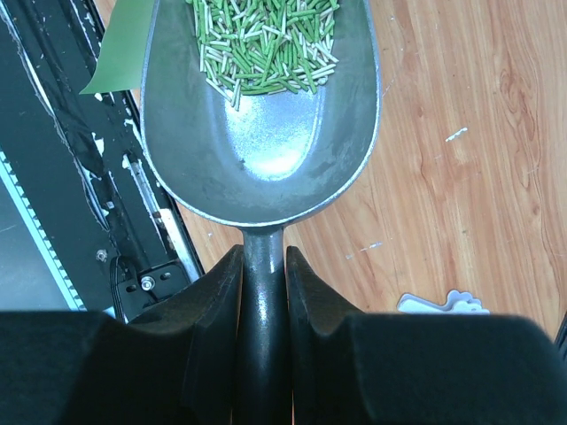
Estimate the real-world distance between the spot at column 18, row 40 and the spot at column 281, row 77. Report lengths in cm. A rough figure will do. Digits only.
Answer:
28
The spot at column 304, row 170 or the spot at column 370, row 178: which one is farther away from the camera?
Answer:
spot at column 370, row 178
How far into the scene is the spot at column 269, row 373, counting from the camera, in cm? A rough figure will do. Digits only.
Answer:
9
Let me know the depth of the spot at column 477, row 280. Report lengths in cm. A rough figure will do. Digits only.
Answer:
39
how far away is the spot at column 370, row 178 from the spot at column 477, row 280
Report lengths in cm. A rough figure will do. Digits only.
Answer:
18
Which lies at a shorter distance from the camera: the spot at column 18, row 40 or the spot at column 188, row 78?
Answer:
spot at column 188, row 78
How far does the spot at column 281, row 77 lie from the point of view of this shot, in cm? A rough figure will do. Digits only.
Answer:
14
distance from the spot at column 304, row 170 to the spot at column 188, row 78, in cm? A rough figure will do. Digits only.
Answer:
6
